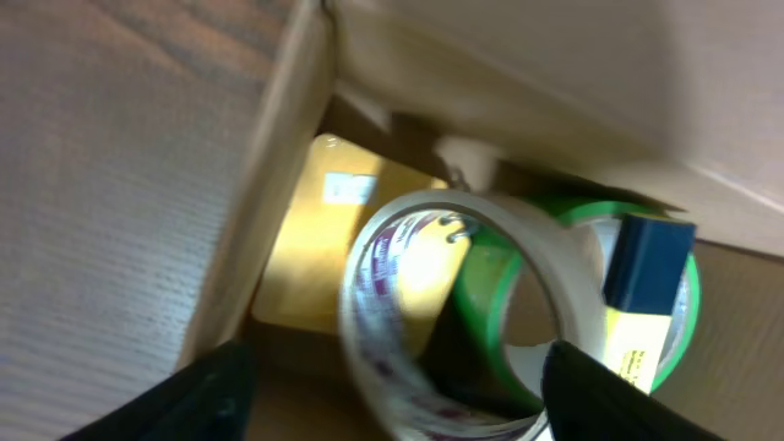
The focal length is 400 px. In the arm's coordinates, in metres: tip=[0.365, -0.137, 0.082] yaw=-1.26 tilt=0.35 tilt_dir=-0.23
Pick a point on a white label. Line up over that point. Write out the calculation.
White label: at (347, 188)
Spot straight below the gripper: (356, 263)
Error right in the image ≈ -0.004 m
Error up in the image ≈ 0.035 m
Image right, in the arm's axes = (cos(yaw), sin(yaw)) = (cos(-1.26), sin(-1.26)) = (0.306, -0.952)
Image up, in the arm's axes = (-sin(yaw), cos(yaw)) = (0.952, 0.306)
Move = error right * image right + error up * image up = -0.004 * (0.306, -0.952) + 0.035 * (0.952, 0.306) = (0.032, 0.015) m
Target = tip + move = (0.365, -0.137) + (0.032, 0.015) = (0.397, -0.122) m
Length of the move = sqrt(0.032^2 + 0.015^2) = 0.035 m
Already lined up (within 0.02 m)? 0.035 >= 0.02, so no
